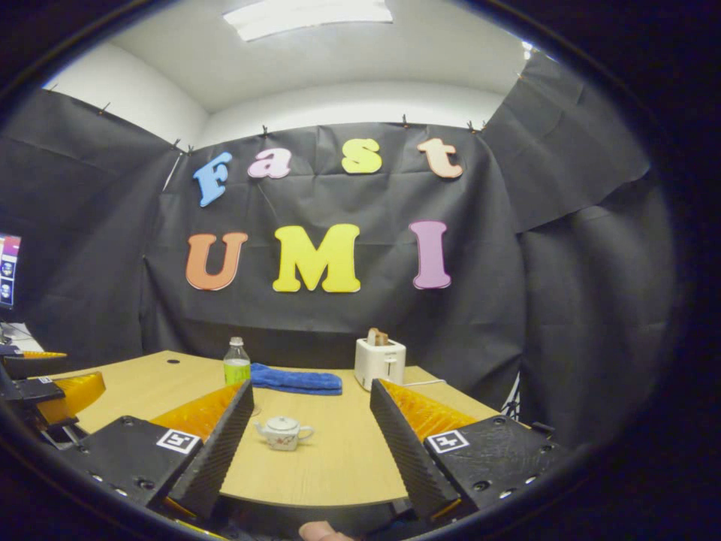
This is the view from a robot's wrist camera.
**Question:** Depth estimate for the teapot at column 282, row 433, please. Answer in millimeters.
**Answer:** It's 295 millimeters away.

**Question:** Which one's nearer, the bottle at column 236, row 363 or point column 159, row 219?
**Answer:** The nearer one is the bottle at column 236, row 363.

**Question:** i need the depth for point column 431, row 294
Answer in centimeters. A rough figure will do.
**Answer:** It's about 93 centimeters away.

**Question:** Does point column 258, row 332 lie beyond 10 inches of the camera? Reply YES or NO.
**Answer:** YES

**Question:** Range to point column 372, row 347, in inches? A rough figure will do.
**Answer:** 28 inches from the camera.

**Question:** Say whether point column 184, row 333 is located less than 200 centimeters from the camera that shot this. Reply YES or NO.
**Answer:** YES

